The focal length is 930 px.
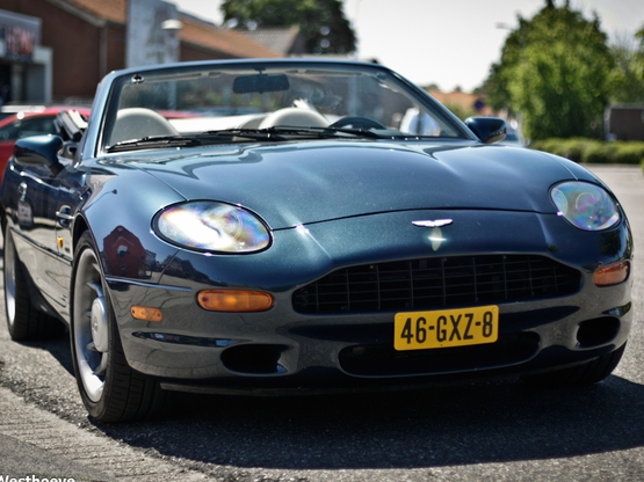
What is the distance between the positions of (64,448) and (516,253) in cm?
160

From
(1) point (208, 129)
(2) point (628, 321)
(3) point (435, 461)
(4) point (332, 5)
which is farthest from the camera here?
(4) point (332, 5)

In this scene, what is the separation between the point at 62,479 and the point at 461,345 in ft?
4.14

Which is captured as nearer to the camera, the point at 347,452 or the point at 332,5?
the point at 347,452

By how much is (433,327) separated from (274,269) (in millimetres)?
526

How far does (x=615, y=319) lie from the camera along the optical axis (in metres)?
3.28

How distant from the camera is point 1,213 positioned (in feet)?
17.1

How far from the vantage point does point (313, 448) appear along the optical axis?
2.93 meters

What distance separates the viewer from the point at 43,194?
4.22 m

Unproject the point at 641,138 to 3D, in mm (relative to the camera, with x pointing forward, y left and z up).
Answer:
(66534, -22794, 7336)

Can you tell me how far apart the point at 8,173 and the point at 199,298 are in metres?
2.60

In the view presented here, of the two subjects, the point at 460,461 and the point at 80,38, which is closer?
the point at 460,461

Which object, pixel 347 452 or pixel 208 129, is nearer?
pixel 347 452

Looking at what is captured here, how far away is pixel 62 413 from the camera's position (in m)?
3.50

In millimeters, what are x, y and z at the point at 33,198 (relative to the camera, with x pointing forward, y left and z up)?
(4396, 1365, 200)

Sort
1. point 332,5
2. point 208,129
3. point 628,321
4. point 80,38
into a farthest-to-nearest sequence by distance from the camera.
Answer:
point 332,5, point 80,38, point 208,129, point 628,321

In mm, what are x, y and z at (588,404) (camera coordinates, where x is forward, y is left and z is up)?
(3415, -978, -602)

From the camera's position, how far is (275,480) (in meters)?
2.65

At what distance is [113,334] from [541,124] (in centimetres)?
4756

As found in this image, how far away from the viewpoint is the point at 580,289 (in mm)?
3109

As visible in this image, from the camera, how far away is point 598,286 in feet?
10.4

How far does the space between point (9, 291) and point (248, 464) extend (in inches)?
111

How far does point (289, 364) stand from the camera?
289 centimetres
